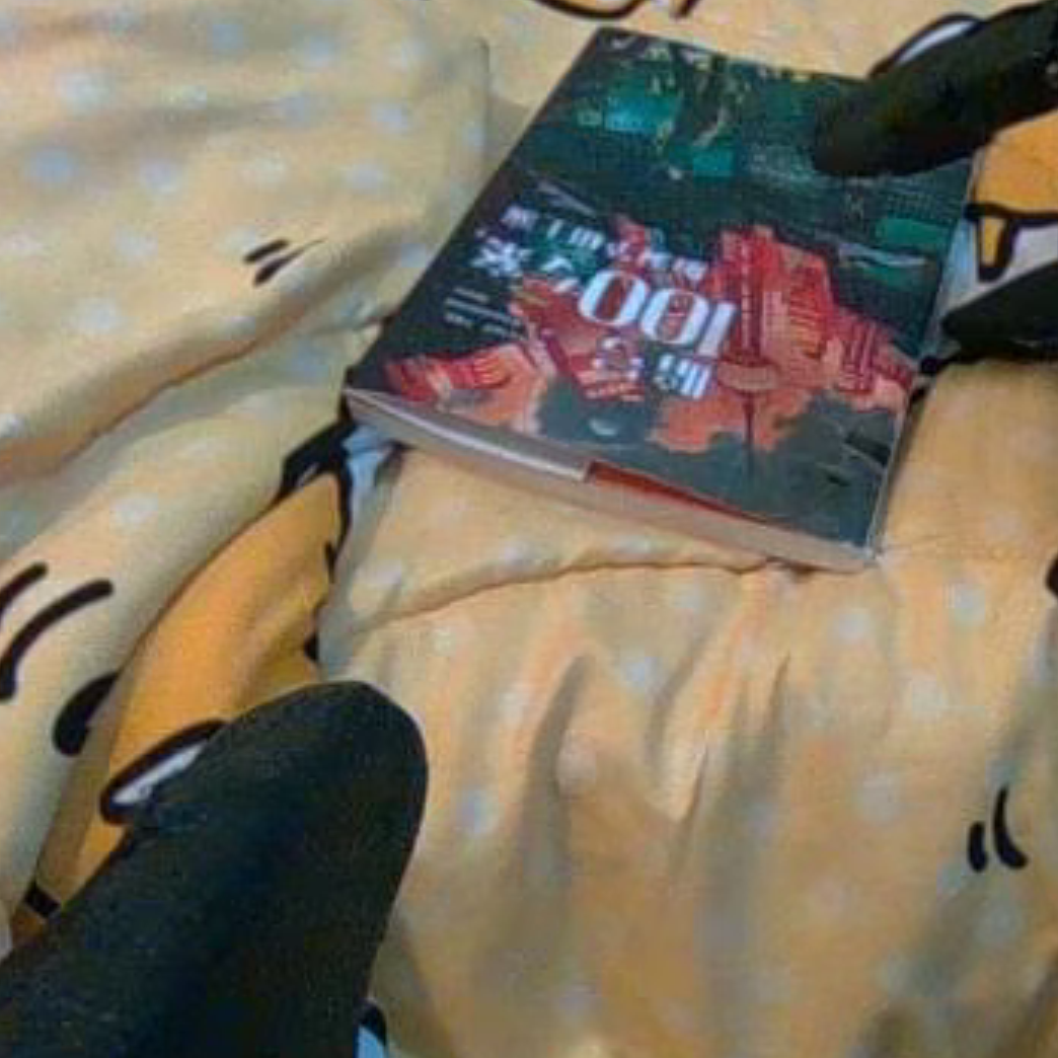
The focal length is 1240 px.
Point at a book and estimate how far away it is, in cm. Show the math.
Pixel: (667, 293)
Opposite edges: (470, 215), (931, 353)
Size in the image = sqrt((931 - 470)^2 + (353 - 215)^2) = 481 px
Physical size ≈ 13.5 cm
Depth = focal length * physical size / size in the image = 1240 * 13.5 / 481 = 34.8 cm
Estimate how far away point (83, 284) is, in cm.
30.6
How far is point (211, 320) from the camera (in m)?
0.299
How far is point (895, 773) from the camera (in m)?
0.288
